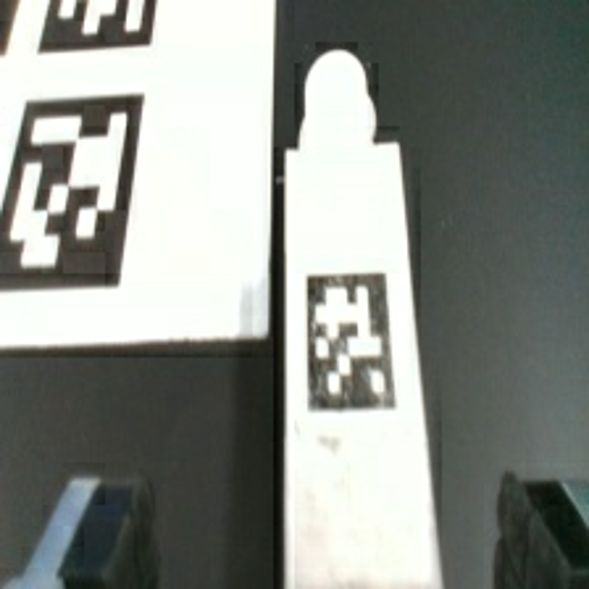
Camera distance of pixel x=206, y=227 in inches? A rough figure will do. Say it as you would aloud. six inches
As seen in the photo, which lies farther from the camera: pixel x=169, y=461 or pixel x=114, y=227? pixel x=114, y=227
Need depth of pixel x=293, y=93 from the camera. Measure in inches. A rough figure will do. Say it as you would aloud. six inches
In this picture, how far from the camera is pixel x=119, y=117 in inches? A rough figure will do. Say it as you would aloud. six inches
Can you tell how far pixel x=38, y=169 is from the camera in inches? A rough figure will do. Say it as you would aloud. six inches
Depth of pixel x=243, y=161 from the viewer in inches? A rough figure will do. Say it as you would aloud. six inches
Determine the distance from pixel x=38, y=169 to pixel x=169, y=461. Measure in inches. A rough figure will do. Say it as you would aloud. three inches
